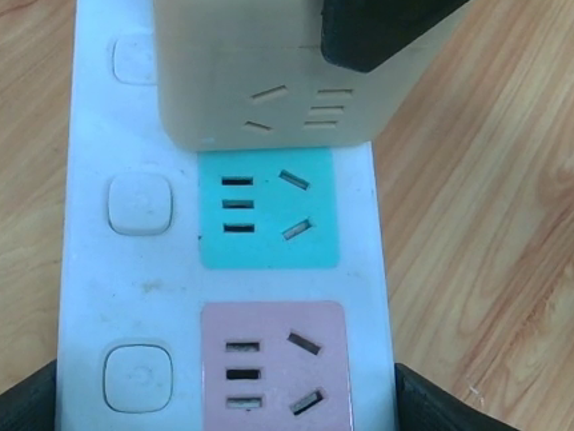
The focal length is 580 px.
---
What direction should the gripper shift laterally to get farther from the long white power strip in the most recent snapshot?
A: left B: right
B
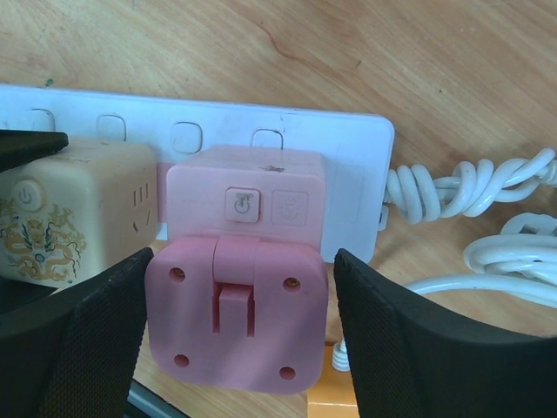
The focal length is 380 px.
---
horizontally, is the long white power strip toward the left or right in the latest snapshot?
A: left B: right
A
